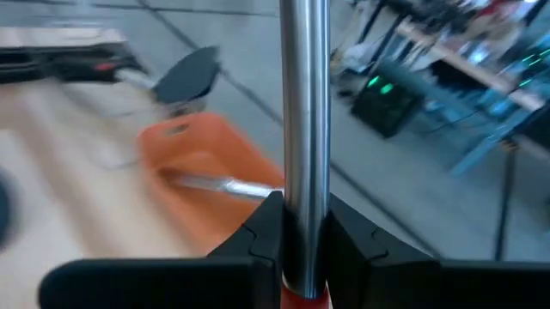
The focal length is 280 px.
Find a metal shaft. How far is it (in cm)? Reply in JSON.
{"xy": [304, 13], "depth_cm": 7.4}
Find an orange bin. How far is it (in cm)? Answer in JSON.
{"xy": [193, 144], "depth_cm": 45.3}
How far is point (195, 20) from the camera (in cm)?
311.8
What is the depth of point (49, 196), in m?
0.338
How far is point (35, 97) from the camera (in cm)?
43.9
